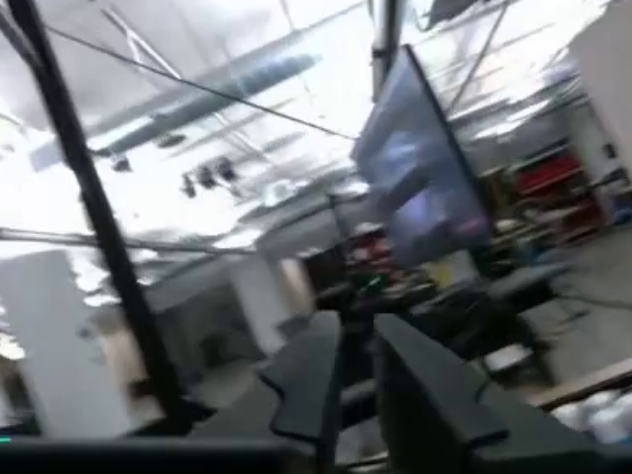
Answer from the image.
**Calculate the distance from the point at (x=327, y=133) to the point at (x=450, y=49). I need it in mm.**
Approx. 1371 millimetres.

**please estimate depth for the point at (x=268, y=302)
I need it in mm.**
Approx. 4788 millimetres.

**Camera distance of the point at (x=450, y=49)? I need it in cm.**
Approx. 483.3 centimetres.

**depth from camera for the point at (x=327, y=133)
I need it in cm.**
Approx. 522.8 centimetres.

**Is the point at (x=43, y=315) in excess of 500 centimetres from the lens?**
No.

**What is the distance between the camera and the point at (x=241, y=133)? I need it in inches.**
Approx. 188.3 inches.

